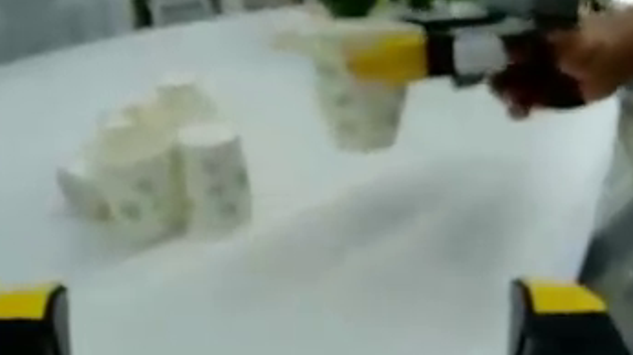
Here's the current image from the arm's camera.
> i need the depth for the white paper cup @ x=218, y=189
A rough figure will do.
12 inches.
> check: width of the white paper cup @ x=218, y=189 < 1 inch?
No.
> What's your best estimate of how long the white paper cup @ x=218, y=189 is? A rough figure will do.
3 inches.
